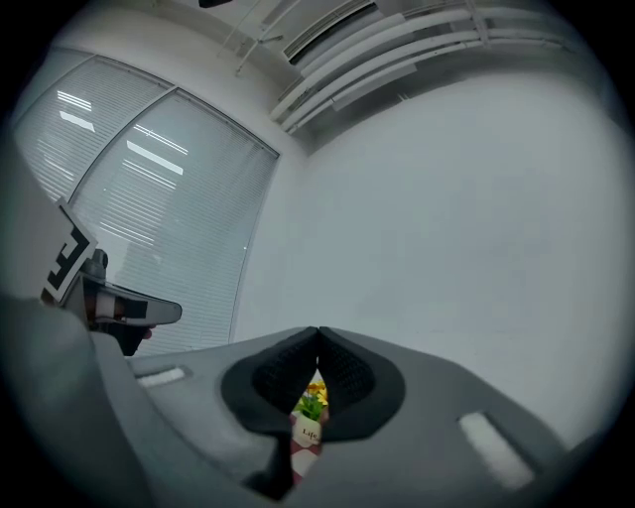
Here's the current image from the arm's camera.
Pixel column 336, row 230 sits 0.80 meters from the camera.
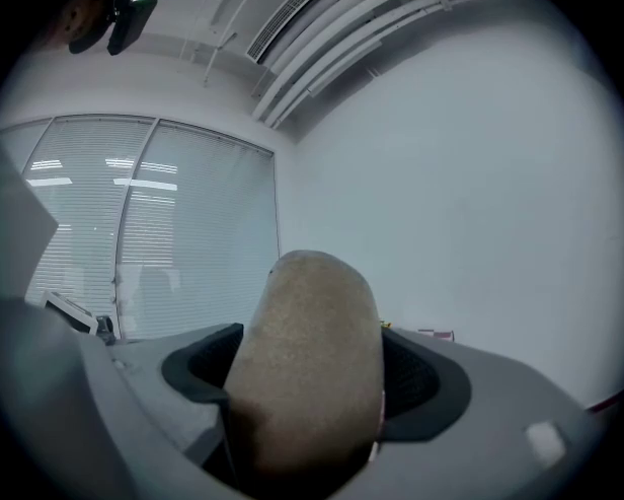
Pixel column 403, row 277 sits 0.77 meters from the camera.
